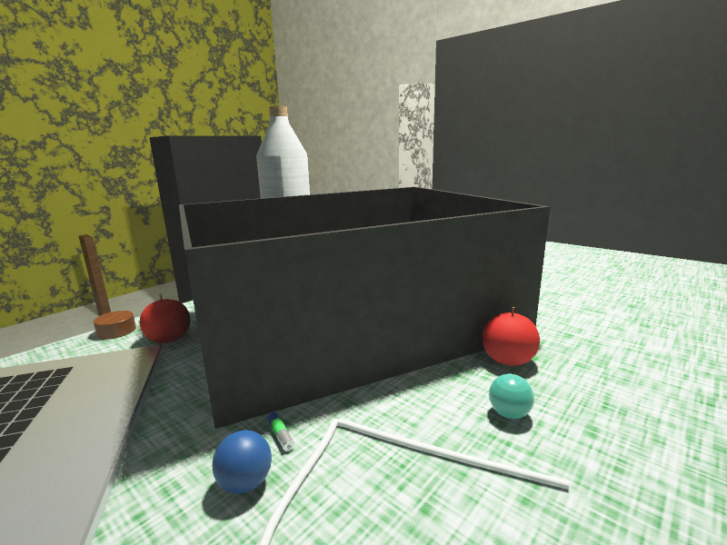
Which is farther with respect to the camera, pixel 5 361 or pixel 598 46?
pixel 598 46

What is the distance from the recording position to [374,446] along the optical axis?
0.336m

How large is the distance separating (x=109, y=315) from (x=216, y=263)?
348 mm

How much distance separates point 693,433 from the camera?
0.341 m

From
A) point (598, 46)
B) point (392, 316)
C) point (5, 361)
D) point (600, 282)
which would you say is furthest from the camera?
point (598, 46)

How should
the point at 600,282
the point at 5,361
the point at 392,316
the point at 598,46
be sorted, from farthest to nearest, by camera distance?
the point at 598,46 > the point at 600,282 > the point at 5,361 > the point at 392,316

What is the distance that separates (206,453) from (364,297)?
0.195 m

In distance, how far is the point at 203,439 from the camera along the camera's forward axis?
0.350 meters

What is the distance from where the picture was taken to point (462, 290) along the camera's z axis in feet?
1.457

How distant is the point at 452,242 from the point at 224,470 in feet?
0.967

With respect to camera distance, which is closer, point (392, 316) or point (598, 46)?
point (392, 316)

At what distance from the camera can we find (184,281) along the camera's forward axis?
2.321 metres

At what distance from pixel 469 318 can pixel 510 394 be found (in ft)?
0.411

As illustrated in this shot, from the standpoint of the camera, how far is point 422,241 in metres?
0.403

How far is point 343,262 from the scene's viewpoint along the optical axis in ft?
1.218

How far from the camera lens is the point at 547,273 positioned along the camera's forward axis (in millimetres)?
759

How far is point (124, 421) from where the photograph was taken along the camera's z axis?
1.173ft

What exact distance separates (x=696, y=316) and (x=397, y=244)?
1.583 feet

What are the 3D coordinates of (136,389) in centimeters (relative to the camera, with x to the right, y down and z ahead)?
(-23.3, 12.0, 40.5)

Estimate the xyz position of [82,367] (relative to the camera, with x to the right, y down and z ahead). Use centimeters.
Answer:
(-32.1, 10.8, 44.9)

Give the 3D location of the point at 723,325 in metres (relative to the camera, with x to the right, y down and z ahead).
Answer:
(0.488, 0.072, 0.533)

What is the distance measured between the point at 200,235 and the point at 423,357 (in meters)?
0.375
